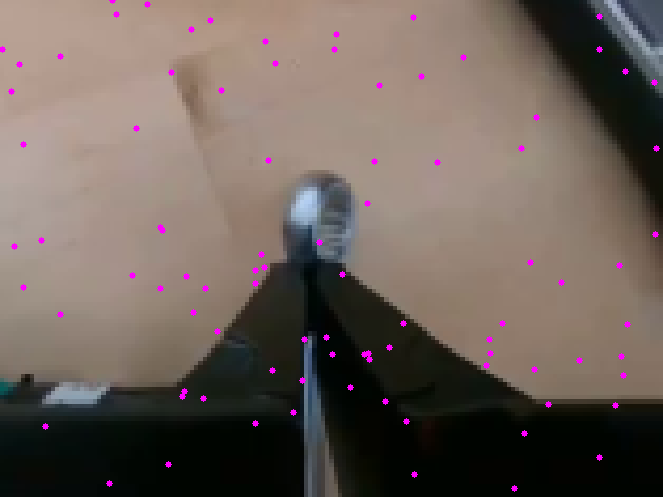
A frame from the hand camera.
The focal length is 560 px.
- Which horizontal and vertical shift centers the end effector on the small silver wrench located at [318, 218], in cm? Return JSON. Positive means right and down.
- {"right_cm": 0.3, "down_cm": -1.1}
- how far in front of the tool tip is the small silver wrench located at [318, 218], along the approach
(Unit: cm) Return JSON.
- {"estimate_cm": 1.0}
